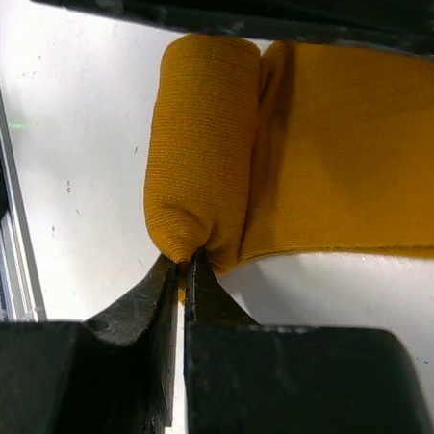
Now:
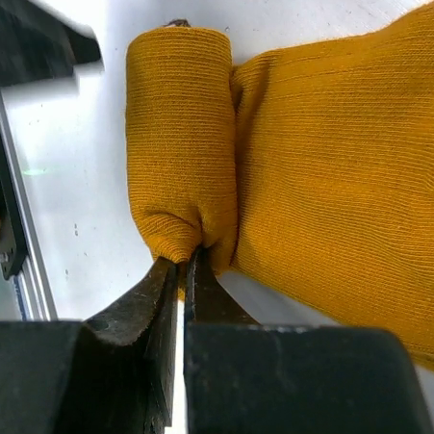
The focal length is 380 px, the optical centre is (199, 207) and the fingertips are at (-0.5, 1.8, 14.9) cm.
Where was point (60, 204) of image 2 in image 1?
[52, 159]
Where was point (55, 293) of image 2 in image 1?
[37, 249]
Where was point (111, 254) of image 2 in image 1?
[107, 213]
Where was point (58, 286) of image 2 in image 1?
[41, 243]
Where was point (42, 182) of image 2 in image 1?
[33, 136]
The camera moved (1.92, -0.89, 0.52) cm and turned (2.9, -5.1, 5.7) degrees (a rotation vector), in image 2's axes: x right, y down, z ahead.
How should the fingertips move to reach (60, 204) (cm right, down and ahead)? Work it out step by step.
In image 1: (52, 159)
Lens distortion: small
Without the rotation = (52, 159) rotated by (-2.9, 5.1, -5.7) degrees = (87, 192)
Disparity in x = 87 - 60 = 27 px
Pixels from centre = 87 - 199 = -112 px
Depth = (focal length · move right - pixels from centre · move ahead) / disparity = (380 · 1.92 - (-112) · 0.52) / 27 = (729.6 - (-58.24)) / 27 = 787.84 / 27 = 29.2 cm
Right of the camera = (x - centre x) · depth / focal length = (60 - 199) · 29.2 / 380 = -10.7 cm
Down from the camera = (y - centre y) · depth / focal length = (204 - 207) · 29.2 / 380 = -0.2 cm
From the fingertips = (right, down, depth) - fingertips = (-10.7, -0.2, 29.2) - (-0.5, 1.8, 14.9) = (-10.2, -2.0, 14.3) cm
Is that point where the fingertips would close? no
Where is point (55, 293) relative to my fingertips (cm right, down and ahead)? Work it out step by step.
In image 1: (37, 249)
Lens distortion: small
Without the rotation = (37, 249) rotated by (-2.9, 5.1, -5.7) degrees = (80, 281)
Disparity in x = 80 - 55 = 25 px
Pixels from centre = 80 - 199 = -119 px
Depth = (focal length · move right - pixels from centre · move ahead) / disparity = (380 · 1.92 - (-119) · 0.52) / 25 = (729.6 - (-61.88)) / 25 = 791.48 / 25 = 31.7 cm
Right of the camera = (x - centre x) · depth / focal length = (55 - 199) · 31.7 / 380 = -12.0 cm
Down from the camera = (y - centre y) · depth / focal length = (293 - 207) · 31.7 / 380 = 7.2 cm
From the fingertips = (right, down, depth) - fingertips = (-12.0, 7.2, 31.7) - (-0.5, 1.8, 14.9) = (-11.5, 5.4, 16.8) cm
Is that point where the fingertips would close? no
